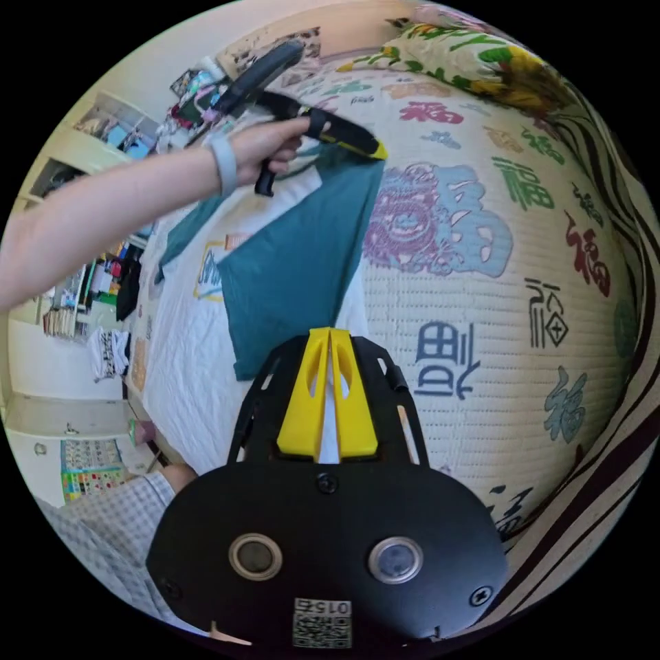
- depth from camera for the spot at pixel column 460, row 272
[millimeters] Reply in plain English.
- The spot at pixel column 460, row 272 has a depth from the camera of 153 millimeters.
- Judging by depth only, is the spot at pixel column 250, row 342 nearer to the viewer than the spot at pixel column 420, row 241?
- No.
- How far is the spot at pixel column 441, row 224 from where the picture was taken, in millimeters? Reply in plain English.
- In camera coordinates, the spot at pixel column 441, row 224 has a depth of 162 millimeters.
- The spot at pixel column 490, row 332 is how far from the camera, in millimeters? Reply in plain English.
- In this image, the depth of the spot at pixel column 490, row 332 is roughly 141 millimeters.
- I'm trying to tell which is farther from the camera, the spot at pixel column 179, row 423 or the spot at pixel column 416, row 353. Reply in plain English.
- Looking at the spot at pixel column 179, row 423 and the spot at pixel column 416, row 353, the one further back is the spot at pixel column 179, row 423.
